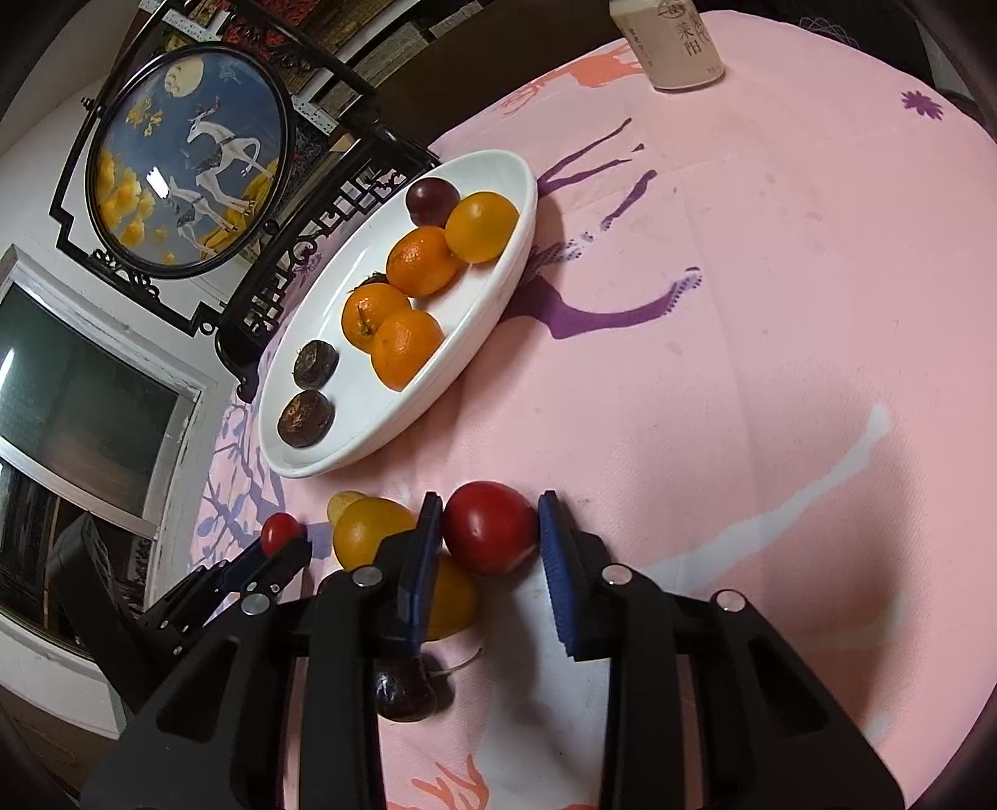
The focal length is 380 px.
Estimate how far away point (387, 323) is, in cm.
17.2
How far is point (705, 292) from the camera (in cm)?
12.1
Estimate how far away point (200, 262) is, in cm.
35.5
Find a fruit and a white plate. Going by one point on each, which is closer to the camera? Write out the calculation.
Fruit: pixel (490, 524), depth ≈ 11.0 cm
White plate: pixel (361, 437), depth ≈ 15.0 cm
Compare the depths: 11.0 < 15.0
Closer: fruit
